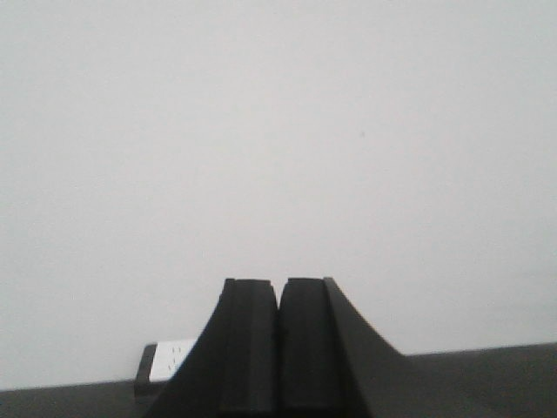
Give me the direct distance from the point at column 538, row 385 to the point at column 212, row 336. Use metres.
About 0.771 m.
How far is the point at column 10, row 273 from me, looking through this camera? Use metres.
About 0.918 m from the camera.
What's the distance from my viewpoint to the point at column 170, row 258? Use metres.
0.914 m, roughly.
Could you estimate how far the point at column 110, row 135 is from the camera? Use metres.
Approximately 0.918 m.
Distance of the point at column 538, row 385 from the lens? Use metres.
I'd estimate 0.677 m.
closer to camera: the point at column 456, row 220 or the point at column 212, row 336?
The closer one is the point at column 212, row 336.
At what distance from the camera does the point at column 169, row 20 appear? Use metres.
The point at column 169, row 20 sits about 0.913 m away.
